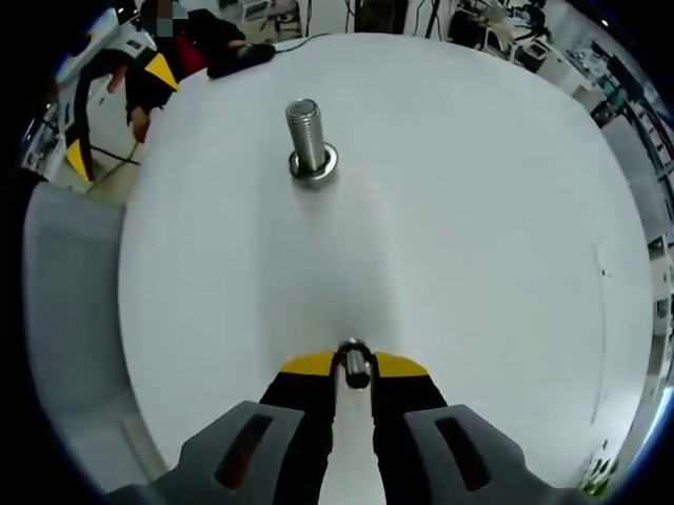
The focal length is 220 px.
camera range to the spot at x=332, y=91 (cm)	19.3
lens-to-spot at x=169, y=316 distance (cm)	13.9
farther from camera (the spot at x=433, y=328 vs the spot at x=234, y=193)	spot at x=234, y=193
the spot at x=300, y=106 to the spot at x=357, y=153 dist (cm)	7.7
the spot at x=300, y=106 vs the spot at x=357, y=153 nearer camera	spot at x=300, y=106
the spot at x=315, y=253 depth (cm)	15.1
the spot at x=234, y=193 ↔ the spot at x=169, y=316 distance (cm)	11.9
